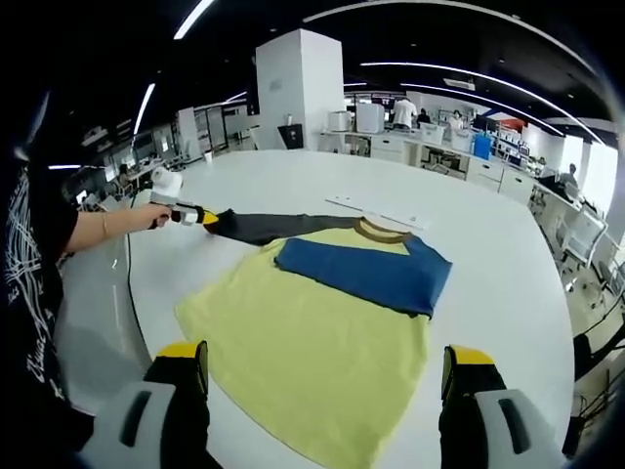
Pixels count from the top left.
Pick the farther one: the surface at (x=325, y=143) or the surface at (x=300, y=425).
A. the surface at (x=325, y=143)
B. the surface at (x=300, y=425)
A
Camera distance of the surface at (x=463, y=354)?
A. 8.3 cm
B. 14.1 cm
A
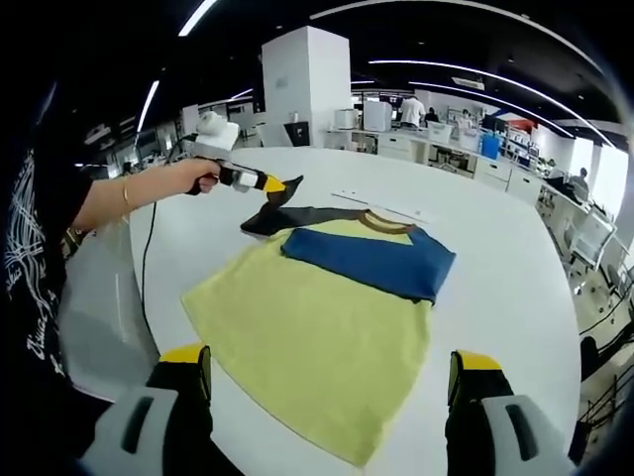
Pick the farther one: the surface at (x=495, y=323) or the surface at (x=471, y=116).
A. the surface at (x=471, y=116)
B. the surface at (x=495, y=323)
A
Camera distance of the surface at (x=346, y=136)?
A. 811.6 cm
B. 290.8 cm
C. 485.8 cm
B
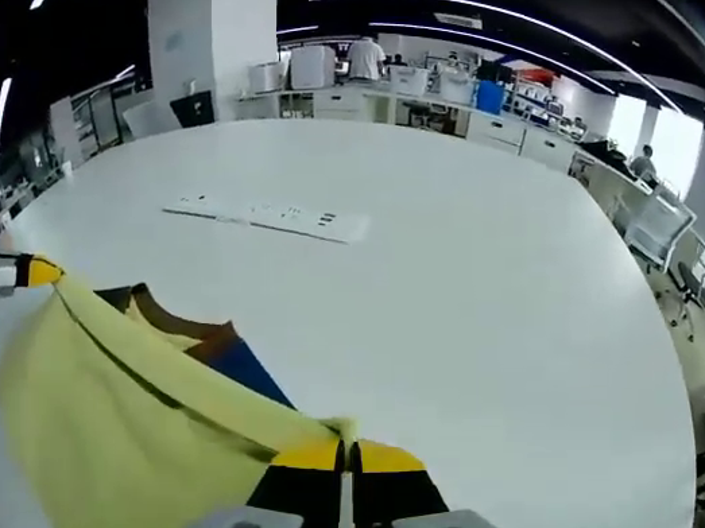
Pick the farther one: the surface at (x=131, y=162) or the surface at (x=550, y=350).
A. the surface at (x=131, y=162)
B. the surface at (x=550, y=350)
A
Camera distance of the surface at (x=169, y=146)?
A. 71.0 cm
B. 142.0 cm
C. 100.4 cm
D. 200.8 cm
A
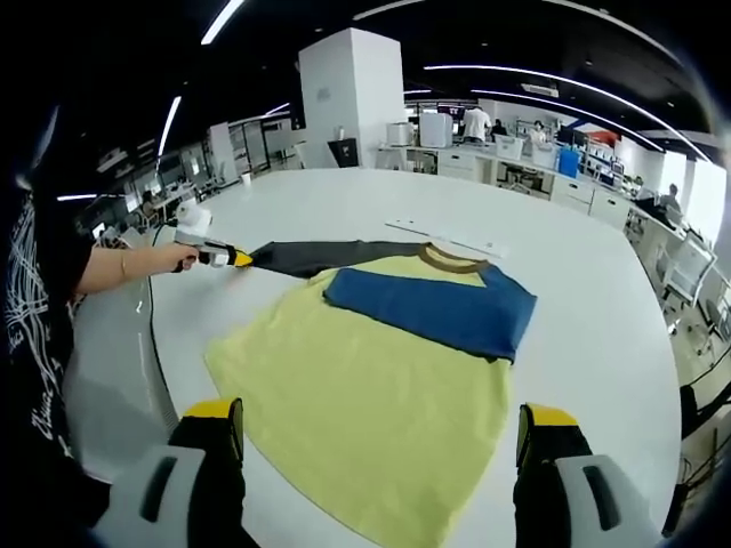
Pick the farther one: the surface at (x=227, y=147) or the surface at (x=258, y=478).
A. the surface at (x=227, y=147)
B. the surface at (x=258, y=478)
A
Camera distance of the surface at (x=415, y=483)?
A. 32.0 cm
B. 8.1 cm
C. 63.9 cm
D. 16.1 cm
D
